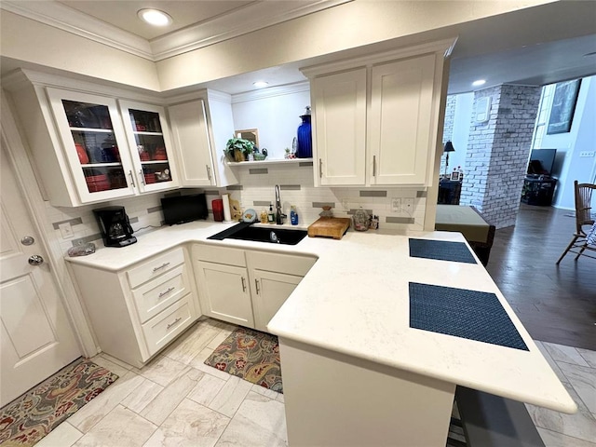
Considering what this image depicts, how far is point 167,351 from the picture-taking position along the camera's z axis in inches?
83.6

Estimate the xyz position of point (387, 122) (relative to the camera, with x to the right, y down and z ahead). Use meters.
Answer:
(0.60, -0.67, 1.62)

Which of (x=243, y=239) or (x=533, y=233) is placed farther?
(x=533, y=233)

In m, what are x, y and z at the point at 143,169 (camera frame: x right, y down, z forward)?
(-1.39, -0.48, 2.19)

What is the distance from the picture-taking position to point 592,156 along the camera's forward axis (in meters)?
5.51

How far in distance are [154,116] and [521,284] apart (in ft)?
14.4

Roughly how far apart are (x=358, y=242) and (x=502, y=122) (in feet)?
14.2

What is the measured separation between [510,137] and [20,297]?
667 centimetres

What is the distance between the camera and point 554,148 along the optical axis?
253 inches

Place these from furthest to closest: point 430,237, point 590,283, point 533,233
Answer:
point 533,233 > point 590,283 > point 430,237

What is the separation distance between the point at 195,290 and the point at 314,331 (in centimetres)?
172

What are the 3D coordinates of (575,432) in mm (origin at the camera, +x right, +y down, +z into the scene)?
(1612, 1212, 1407)

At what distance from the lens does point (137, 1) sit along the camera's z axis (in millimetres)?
1438

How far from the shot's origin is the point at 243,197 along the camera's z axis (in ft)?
8.60

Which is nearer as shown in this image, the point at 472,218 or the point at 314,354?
the point at 314,354

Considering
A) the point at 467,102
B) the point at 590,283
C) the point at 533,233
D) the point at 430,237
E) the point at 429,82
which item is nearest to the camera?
the point at 429,82

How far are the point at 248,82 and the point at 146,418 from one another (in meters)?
2.55

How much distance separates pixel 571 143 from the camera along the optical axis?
19.5 ft

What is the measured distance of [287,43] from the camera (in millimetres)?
1579

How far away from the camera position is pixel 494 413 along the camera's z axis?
3.38ft

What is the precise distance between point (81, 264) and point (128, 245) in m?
0.32

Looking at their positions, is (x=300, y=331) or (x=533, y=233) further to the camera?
(x=533, y=233)

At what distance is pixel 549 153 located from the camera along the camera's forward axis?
21.0 feet
